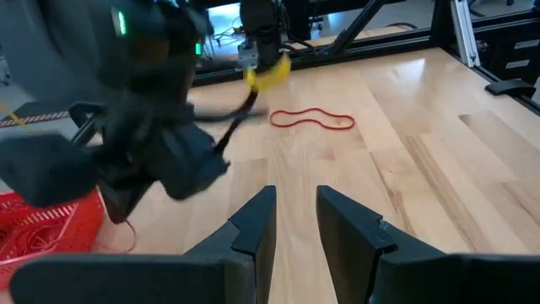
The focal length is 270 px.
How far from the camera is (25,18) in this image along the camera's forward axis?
12.4 centimetres

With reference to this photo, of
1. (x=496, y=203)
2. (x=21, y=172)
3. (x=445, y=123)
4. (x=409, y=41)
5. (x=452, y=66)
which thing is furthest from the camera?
(x=409, y=41)

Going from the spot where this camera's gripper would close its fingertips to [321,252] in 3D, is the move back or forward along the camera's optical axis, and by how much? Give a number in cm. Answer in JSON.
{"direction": "forward", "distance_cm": 16.0}

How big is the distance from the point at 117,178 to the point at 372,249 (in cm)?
22.5

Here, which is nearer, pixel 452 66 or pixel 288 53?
pixel 452 66

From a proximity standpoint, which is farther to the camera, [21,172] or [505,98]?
[505,98]

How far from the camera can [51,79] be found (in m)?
0.133

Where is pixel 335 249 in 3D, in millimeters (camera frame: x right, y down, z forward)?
(19, 29, 84)

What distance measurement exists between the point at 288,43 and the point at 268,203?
643 mm

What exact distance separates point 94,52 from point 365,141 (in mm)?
337

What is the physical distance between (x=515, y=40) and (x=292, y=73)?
459 millimetres

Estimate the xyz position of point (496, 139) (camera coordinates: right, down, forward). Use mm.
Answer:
(285, -19, 344)

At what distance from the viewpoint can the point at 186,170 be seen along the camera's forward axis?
8.58 inches

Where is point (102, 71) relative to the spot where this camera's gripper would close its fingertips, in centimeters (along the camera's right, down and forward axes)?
(-9.4, -6.0, 2.4)

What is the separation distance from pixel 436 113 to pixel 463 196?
0.532 feet

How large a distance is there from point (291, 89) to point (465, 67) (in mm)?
318

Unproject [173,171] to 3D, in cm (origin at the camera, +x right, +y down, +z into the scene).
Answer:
(-7.9, 1.3, 21.9)

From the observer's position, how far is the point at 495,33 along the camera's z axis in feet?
1.807

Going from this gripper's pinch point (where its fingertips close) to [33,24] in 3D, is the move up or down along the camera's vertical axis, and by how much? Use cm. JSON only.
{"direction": "up", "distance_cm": 7.9}

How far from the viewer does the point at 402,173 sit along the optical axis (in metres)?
0.328

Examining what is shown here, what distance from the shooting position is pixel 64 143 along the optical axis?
0.203 metres

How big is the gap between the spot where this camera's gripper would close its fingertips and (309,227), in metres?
0.195

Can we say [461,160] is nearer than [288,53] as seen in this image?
Yes

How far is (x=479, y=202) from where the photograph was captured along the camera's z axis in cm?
28.1

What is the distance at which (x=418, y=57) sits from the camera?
55.2 centimetres

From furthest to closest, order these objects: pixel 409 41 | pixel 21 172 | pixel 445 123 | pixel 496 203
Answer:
pixel 409 41 > pixel 445 123 > pixel 496 203 > pixel 21 172

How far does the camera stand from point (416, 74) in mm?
503
